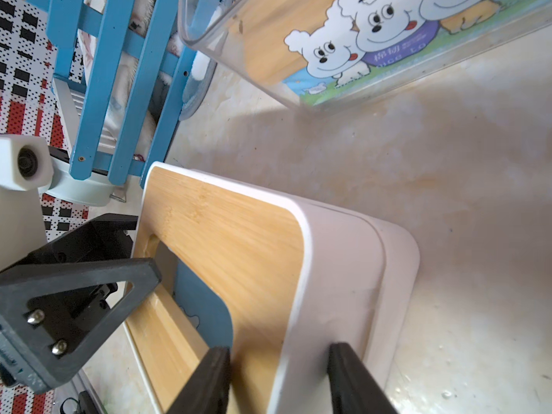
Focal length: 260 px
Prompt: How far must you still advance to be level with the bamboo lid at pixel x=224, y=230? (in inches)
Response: 1.4

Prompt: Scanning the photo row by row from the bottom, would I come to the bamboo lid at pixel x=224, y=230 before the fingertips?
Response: no

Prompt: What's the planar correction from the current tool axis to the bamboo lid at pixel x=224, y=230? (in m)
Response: left 0.023, up 0.033

